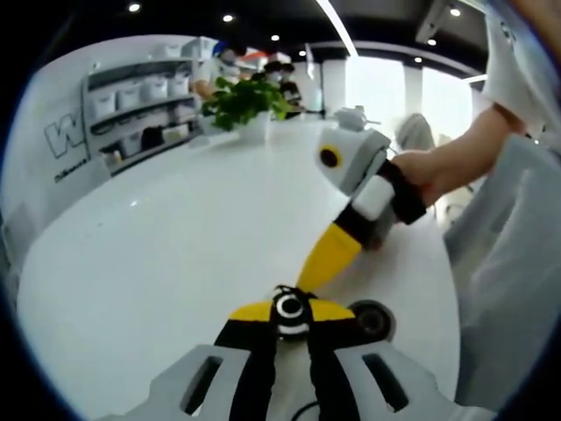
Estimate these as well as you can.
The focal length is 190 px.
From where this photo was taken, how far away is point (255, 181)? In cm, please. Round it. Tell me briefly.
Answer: 36 cm.
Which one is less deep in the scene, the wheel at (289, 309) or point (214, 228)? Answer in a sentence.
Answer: It's the wheel at (289, 309).
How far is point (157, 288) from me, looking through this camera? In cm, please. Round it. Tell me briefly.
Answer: Roughly 15 cm.
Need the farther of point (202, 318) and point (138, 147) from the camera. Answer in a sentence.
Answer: Point (138, 147), it's more distant.
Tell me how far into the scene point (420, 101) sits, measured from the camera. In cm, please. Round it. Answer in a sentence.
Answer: I'd say 316 cm.
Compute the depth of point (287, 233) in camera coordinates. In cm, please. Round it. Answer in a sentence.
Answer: The depth is 22 cm.
